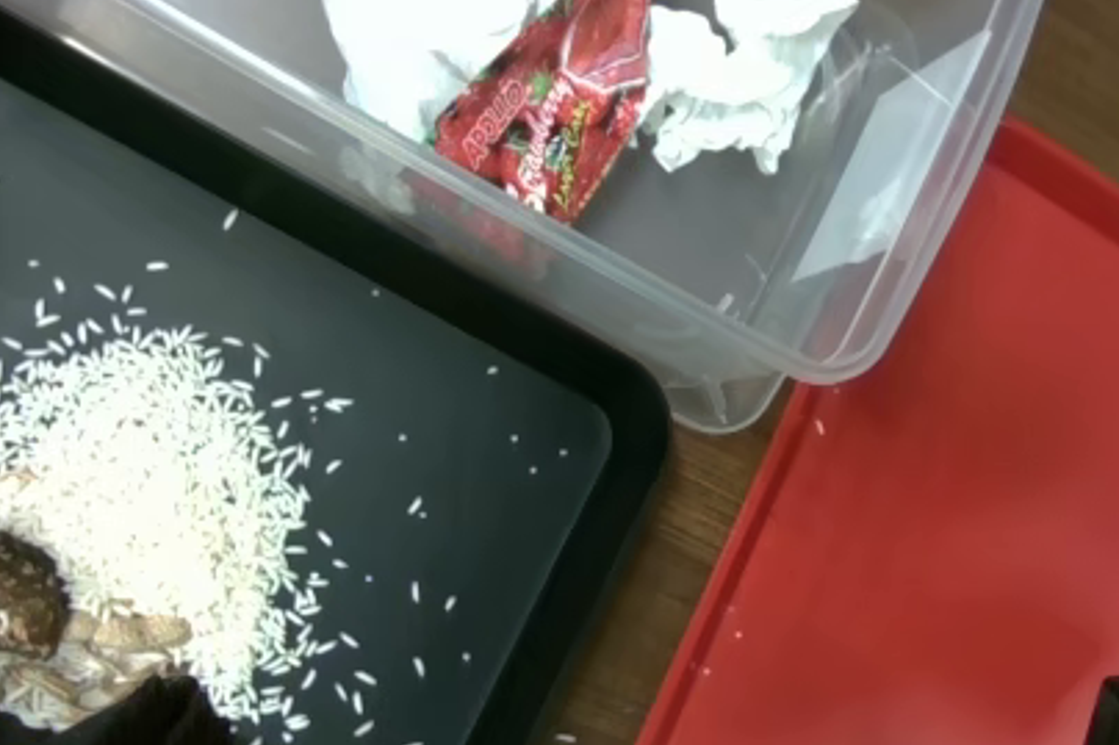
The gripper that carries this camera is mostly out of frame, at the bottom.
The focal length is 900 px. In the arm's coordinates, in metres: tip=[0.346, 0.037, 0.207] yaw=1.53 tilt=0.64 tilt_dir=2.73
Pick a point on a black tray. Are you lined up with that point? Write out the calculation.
Black tray: pixel (505, 422)
Where the gripper would land, going straight down: (489, 587)
Offset right in the image ≈ 0.004 m
Offset up in the image ≈ 0.055 m
Image right, in the arm's axes = (cos(yaw), sin(yaw)) = (cos(1.53), sin(1.53)) = (0.041, 0.999)
Image up, in the arm's axes = (-sin(yaw), cos(yaw)) = (-0.999, 0.041)
Move = offset right * image right + offset up * image up = 0.004 * (0.041, 0.999) + 0.055 * (-0.999, 0.041) = (-0.055, 0.006) m
New position = tip + move = (0.346, 0.037) + (-0.055, 0.006) = (0.291, 0.043) m
Distance to move = sqrt((-0.055)^2 + 0.006^2) = 0.055 m
Lined up (within 0.02 m)? 0.055 >= 0.02, so no
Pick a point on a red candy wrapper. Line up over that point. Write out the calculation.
Red candy wrapper: pixel (535, 128)
Where the gripper would land, going straight down: (489, 587)
Offset right in the image ≈ 0.009 m
Offset up in the image ≈ 0.150 m
Image right, in the arm's axes = (cos(yaw), sin(yaw)) = (cos(1.53), sin(1.53)) = (0.041, 0.999)
Image up, in the arm's axes = (-sin(yaw), cos(yaw)) = (-0.999, 0.041)
Move = offset right * image right + offset up * image up = 0.009 * (0.041, 0.999) + 0.150 * (-0.999, 0.041) = (-0.149, 0.015) m
New position = tip + move = (0.346, 0.037) + (-0.149, 0.015) = (0.197, 0.052) m
Distance to move = sqrt((-0.149)^2 + 0.015^2) = 0.150 m
Lined up to begin with (within 0.02 m)? 0.150 >= 0.02, so no
